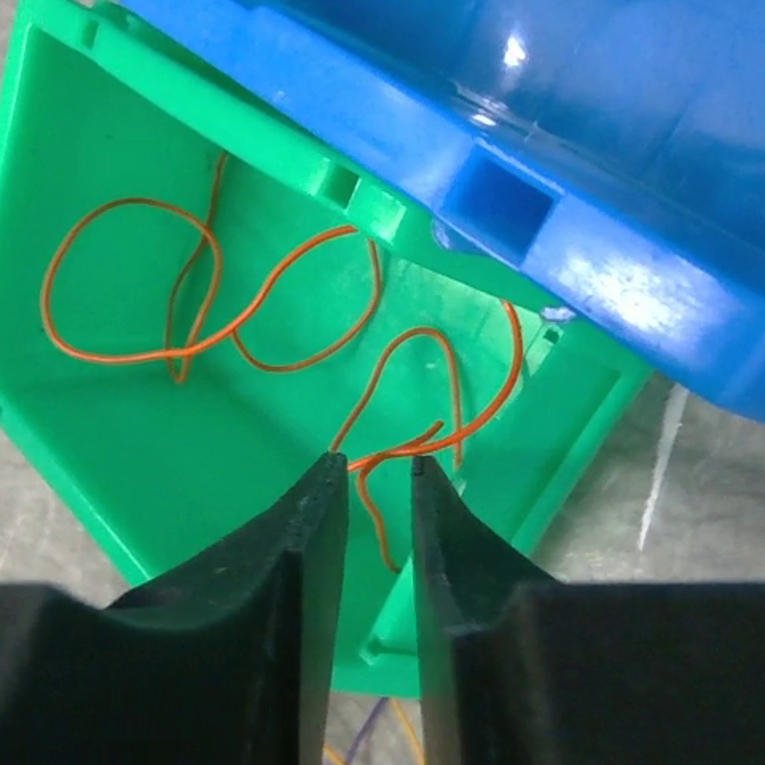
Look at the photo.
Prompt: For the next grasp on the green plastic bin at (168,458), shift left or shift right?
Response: Left.

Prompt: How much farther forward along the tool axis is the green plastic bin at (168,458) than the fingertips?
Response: 0.036 m.

